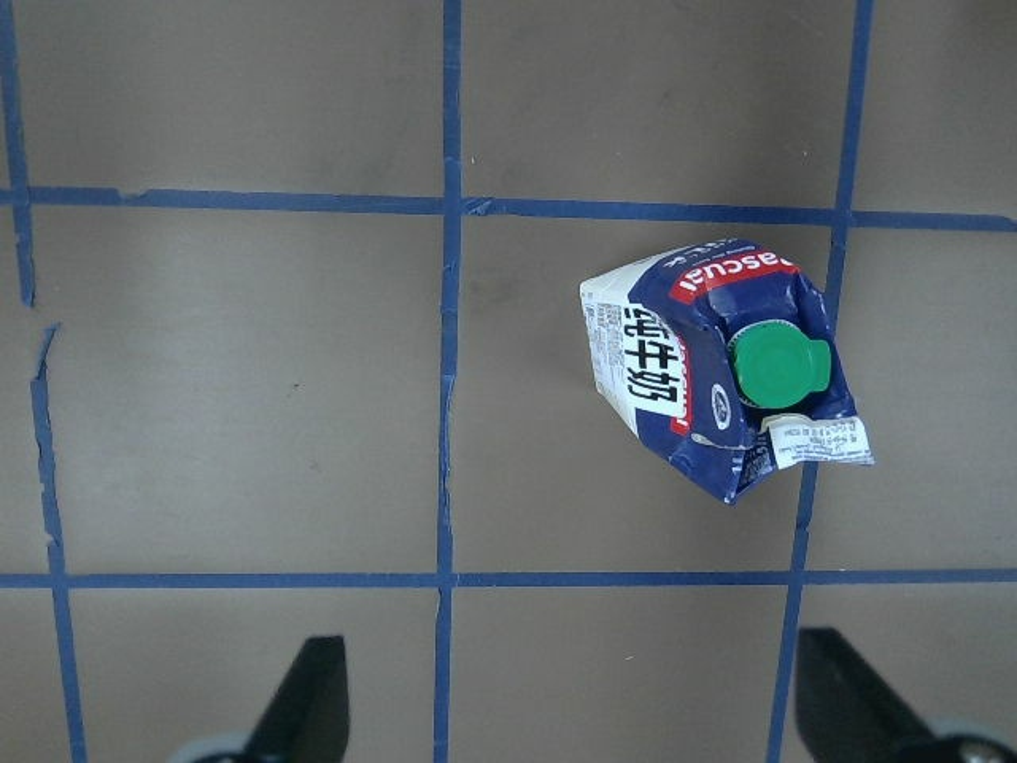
Where along the depth axis is the green cap @ (779, 366), counting from the camera? Measure in inches.
Answer:
10.4 in
Let me know whether the green cap @ (779, 366) exceeds 1.8 in in width. Reply YES or NO.
Answer:
NO
